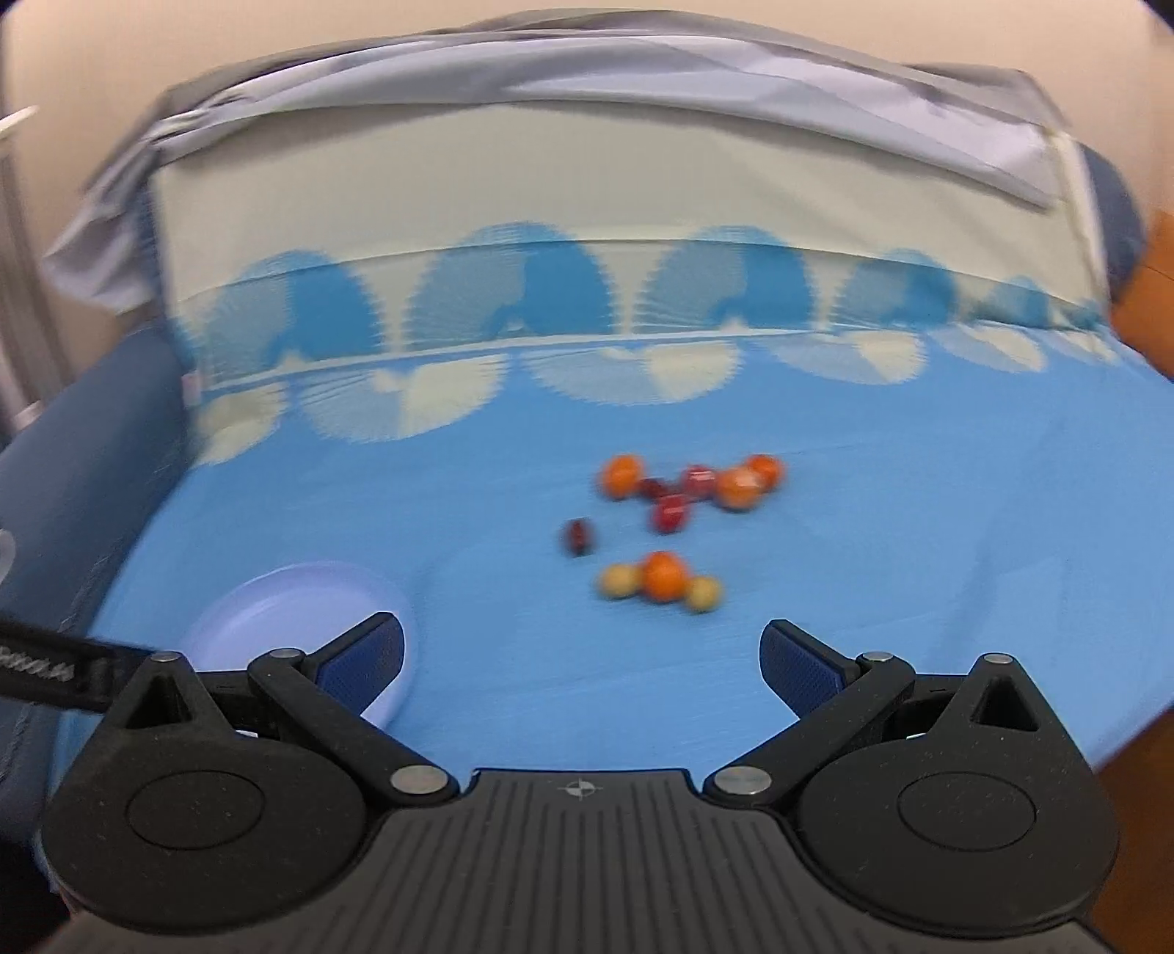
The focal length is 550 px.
> Please work out how wide the orange fruit at (666, 574) is. (Unit: inches)
Roughly 1.3 inches.
> Of the two, the blue bedsheet at (972, 498) and the orange fruit at (666, 574), which is closest to the camera?
It looks like the orange fruit is nearer.
